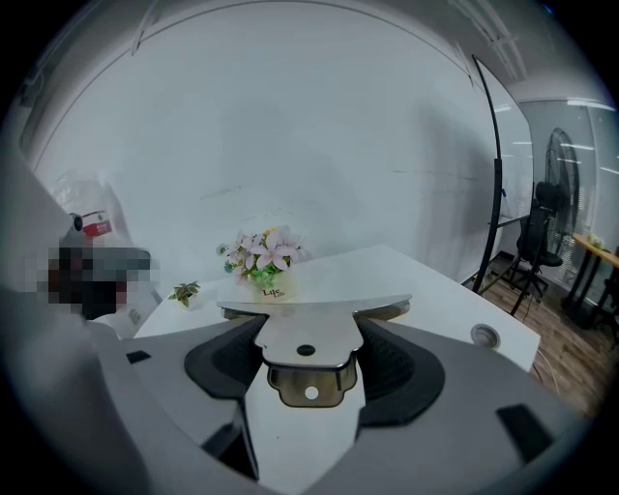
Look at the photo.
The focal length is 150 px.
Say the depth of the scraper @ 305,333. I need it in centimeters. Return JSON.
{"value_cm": 9.1}

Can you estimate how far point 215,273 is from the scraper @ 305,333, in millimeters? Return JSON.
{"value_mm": 594}

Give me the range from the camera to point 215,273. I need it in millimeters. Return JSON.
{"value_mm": 535}

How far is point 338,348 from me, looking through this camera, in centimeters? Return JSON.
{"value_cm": 7.6}

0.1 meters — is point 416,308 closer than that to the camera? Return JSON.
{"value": false}

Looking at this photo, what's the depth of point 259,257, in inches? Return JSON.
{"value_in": 10.1}

